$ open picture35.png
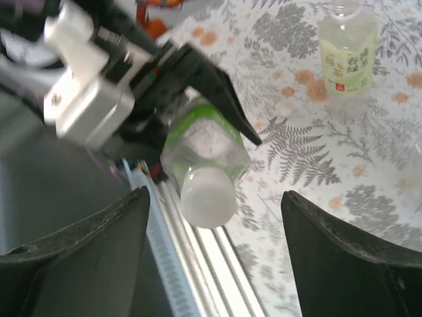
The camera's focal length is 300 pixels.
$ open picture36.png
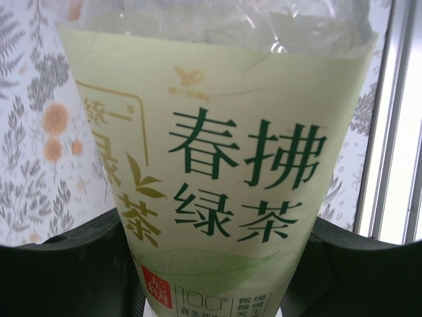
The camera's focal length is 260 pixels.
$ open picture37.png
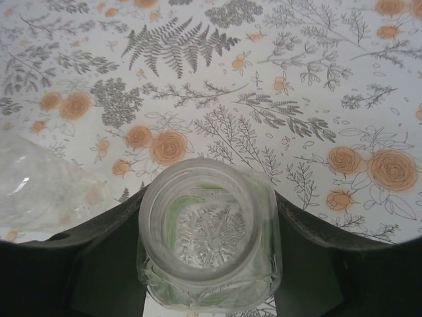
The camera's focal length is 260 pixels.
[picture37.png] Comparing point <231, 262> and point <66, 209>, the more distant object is point <66, 209>.
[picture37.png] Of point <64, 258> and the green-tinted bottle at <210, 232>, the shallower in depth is point <64, 258>.
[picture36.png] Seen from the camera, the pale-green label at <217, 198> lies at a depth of 55 mm.
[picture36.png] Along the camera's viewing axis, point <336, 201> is 262 mm out.
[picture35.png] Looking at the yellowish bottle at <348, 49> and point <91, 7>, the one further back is the yellowish bottle at <348, 49>.
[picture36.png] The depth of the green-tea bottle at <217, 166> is 51 mm.
